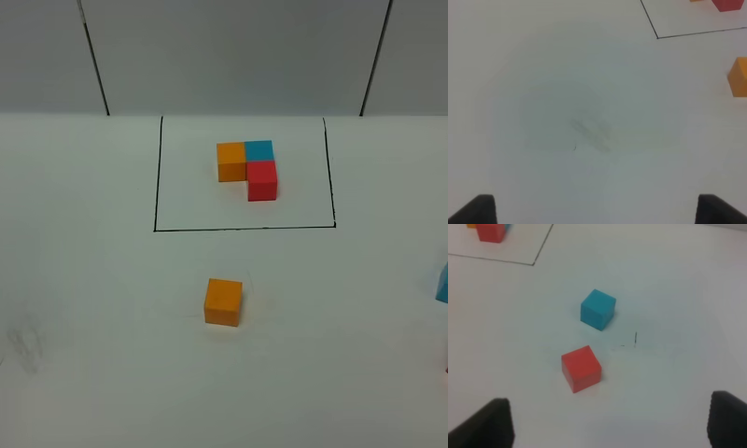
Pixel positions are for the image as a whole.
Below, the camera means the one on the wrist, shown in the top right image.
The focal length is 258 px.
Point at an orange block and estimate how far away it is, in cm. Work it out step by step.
Location: (743, 77)
Endpoints: (741, 57), (741, 96)
Apparent span = 96 - 57 = 39 px
Actual span ≈ 5.0 cm
Depth = focal length × actual span / apparent span = 258 × 5.0 / 39 = 33.1 cm
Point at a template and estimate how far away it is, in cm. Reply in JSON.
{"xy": [702, 18], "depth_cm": 41.4}
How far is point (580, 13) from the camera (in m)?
0.42
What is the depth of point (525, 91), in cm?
34.3
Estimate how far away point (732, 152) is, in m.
0.30
